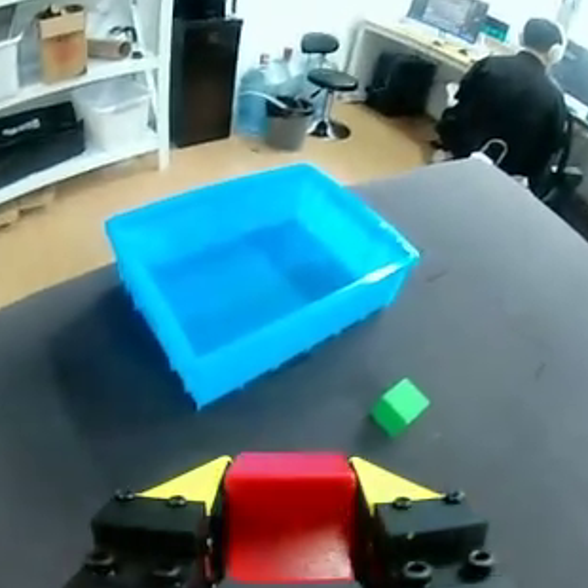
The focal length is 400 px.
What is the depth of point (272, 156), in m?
1.945
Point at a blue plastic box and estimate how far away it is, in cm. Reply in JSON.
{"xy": [257, 275], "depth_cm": 38.5}
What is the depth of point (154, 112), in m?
1.576
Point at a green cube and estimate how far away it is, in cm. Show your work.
Pixel: (403, 404)
Edge pixels: (378, 427), (418, 387)
Span in the image = sqrt((418 - 378)^2 + (427 - 387)^2) = 57 px
True span ≈ 4.5 cm
Depth = focal length * true span / span in the image = 400 * 4.5 / 57 = 31.6 cm
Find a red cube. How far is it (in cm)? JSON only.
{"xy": [285, 518], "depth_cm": 9.0}
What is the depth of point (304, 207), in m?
0.436
